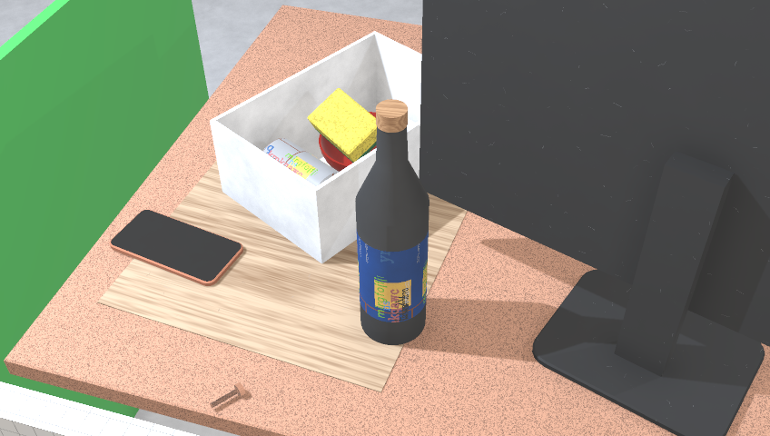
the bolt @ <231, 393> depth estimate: 930 mm
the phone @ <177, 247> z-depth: 1095 mm
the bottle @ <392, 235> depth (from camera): 869 mm
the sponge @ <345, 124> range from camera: 1153 mm
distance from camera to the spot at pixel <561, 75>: 825 mm
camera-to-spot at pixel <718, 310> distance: 874 mm
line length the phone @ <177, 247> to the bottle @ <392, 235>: 352 mm
